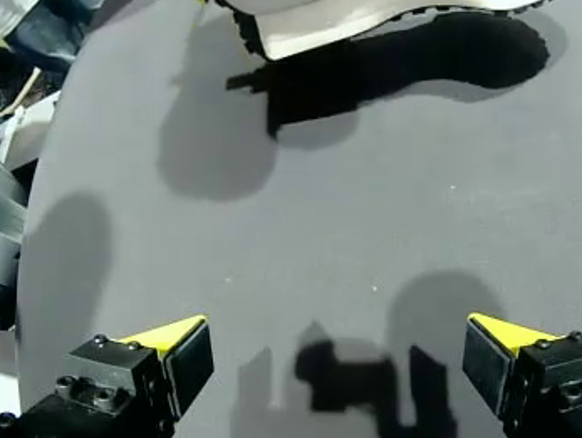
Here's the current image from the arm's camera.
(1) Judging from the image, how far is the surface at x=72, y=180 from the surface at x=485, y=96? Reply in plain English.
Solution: ~39.6 cm
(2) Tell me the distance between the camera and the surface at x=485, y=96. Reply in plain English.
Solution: The surface at x=485, y=96 sits about 24.5 cm away.
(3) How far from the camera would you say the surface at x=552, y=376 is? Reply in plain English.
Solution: Estimated at 5.8 cm.
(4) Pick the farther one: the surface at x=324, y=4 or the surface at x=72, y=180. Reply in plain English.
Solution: The surface at x=72, y=180 is the farther one.
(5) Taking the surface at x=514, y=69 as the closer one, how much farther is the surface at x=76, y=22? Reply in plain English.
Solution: It's 65.4 cm farther away.
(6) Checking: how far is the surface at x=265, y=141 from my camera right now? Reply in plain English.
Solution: 27.5 cm, roughly.
